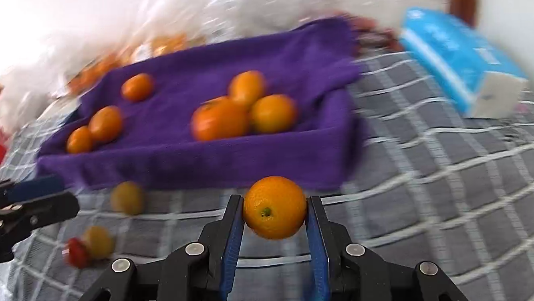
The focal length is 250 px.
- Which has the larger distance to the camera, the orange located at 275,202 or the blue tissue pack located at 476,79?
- That would be the blue tissue pack.
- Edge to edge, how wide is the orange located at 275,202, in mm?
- 28 mm wide.
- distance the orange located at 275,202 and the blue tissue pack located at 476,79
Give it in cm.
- It's about 20.3 cm.
